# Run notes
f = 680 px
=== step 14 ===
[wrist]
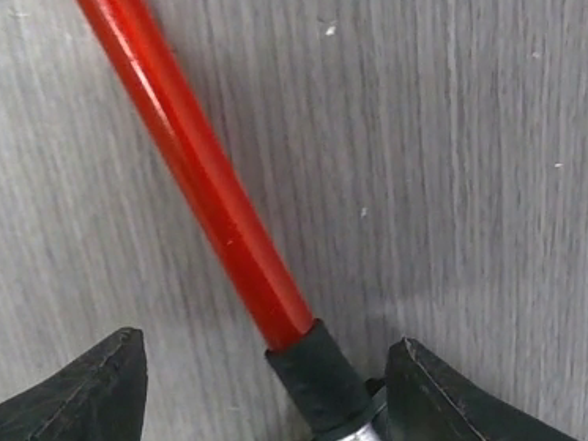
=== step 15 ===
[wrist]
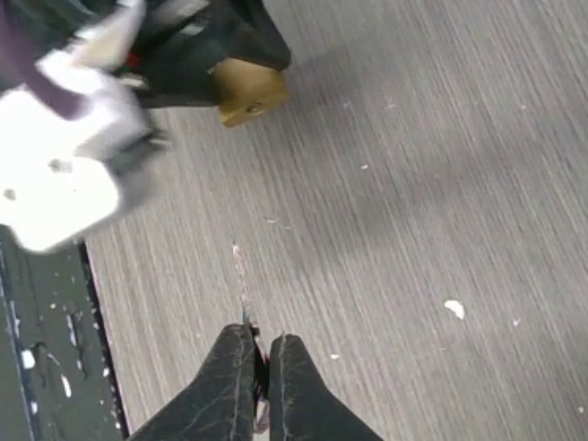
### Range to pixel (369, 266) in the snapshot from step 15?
33.4 cm

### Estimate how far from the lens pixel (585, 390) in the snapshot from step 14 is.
20.1 cm

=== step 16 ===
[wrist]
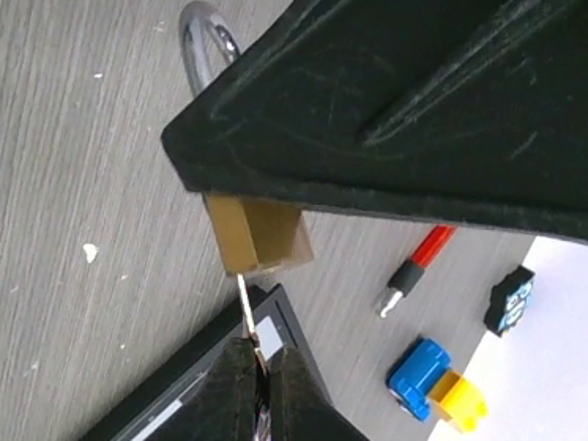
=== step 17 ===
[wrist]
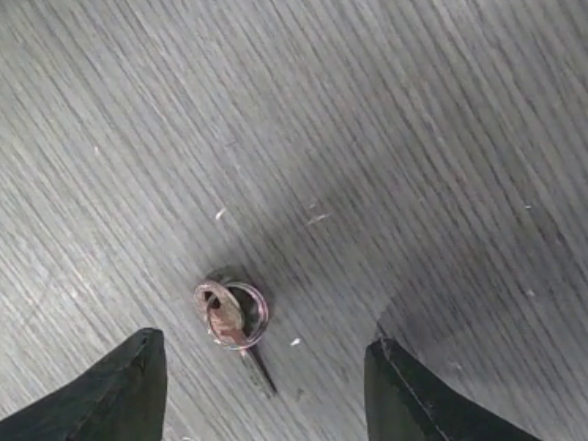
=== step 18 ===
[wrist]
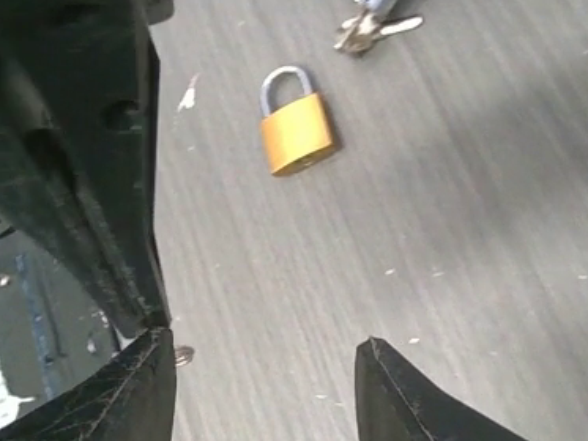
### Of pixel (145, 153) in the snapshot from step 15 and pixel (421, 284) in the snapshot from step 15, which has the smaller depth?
pixel (145, 153) in the snapshot from step 15

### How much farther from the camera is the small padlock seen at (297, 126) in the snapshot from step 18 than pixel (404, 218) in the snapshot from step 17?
21.5 cm

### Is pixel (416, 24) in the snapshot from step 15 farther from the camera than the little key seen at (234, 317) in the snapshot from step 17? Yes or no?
yes

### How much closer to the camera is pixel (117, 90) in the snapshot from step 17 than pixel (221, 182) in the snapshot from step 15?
22.5 cm

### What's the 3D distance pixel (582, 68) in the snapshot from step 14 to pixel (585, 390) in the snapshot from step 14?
9.5 cm

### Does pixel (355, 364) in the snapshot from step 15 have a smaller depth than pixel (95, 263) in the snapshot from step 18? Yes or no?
no

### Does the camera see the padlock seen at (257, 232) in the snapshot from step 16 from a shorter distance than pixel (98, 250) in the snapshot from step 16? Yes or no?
yes

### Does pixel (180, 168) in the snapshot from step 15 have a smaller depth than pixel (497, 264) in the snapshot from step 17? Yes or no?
no

